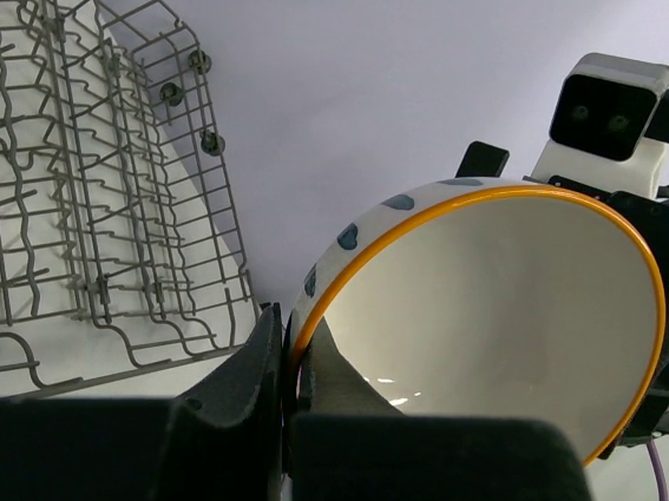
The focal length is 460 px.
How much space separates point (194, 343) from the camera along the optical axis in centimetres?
58.5

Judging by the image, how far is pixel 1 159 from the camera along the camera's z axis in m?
0.386

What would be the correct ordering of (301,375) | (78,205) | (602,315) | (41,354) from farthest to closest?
1. (78,205)
2. (41,354)
3. (602,315)
4. (301,375)

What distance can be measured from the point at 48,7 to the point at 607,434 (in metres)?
0.615

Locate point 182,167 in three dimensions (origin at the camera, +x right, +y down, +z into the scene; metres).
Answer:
(-0.221, -0.120, 0.667)

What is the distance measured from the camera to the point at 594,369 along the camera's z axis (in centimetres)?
15.7

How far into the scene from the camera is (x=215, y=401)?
0.075 meters

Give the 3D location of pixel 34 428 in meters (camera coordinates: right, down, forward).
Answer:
(-0.021, 0.013, 0.031)

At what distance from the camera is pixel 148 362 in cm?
49.4

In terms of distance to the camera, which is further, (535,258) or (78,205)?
(78,205)

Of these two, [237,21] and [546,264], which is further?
[237,21]

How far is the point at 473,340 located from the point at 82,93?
0.513m

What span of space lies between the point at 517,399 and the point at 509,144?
0.580 m

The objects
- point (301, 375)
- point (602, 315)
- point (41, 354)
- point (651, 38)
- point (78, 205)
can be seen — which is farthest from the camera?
point (651, 38)

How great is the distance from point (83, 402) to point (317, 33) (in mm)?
658

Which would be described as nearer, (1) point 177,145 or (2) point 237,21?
(2) point 237,21

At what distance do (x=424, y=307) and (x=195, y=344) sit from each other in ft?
1.588

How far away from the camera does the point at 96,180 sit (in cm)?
47.9

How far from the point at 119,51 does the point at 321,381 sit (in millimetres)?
644

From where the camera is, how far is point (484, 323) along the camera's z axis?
0.554ft

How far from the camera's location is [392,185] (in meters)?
0.723

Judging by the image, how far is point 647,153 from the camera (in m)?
0.230

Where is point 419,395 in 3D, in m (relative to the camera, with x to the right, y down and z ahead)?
(0.031, 0.053, 0.169)
